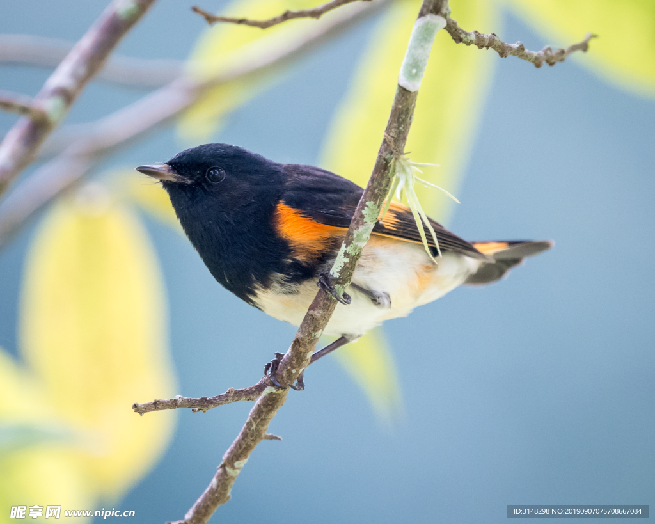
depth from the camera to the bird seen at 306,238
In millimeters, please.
227 millimeters.
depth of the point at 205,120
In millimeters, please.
290 millimeters.
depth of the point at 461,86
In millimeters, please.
213 millimeters.
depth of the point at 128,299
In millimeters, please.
285 millimeters.
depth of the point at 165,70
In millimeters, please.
306 millimeters.
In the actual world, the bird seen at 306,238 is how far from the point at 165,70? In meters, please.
0.115 meters.
